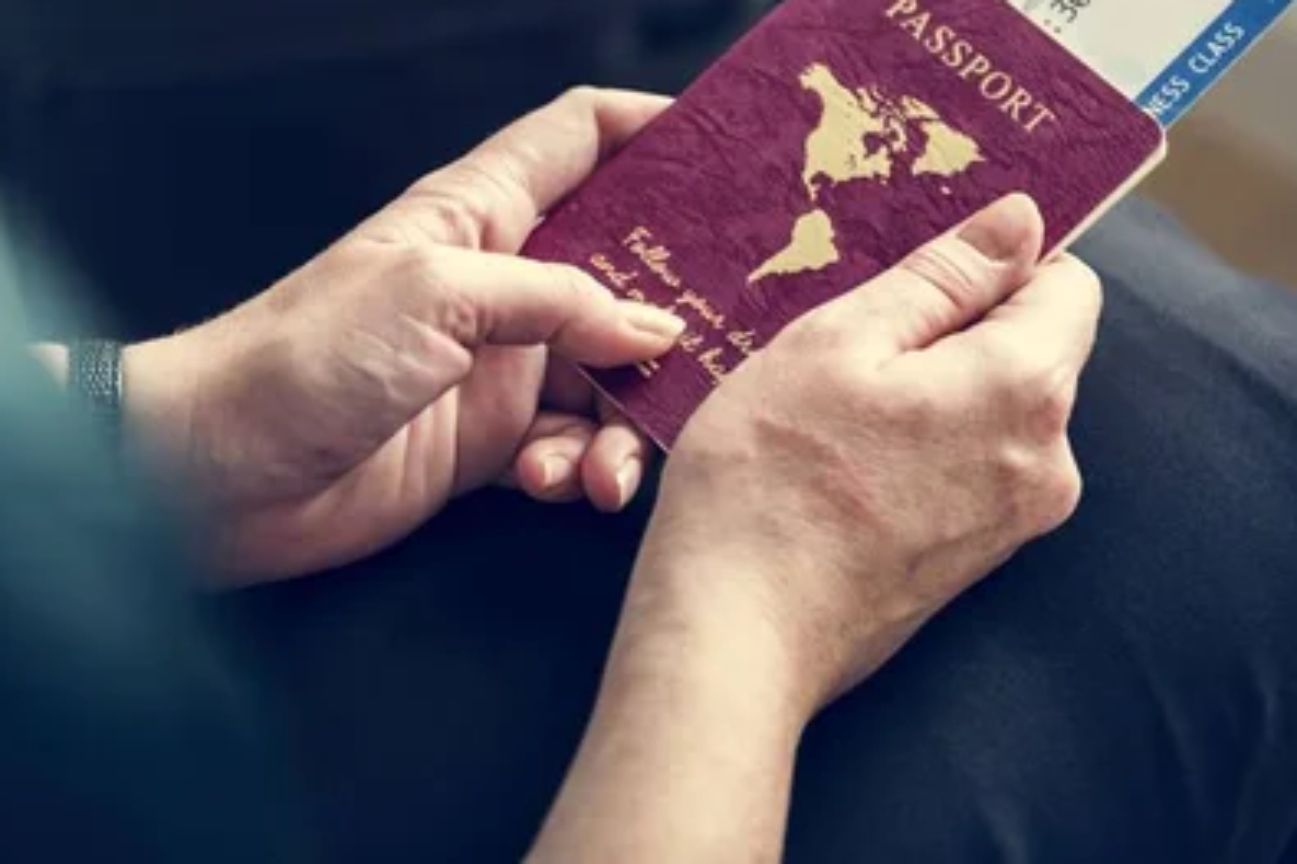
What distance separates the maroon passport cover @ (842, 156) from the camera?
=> Around 86.1 centimetres.
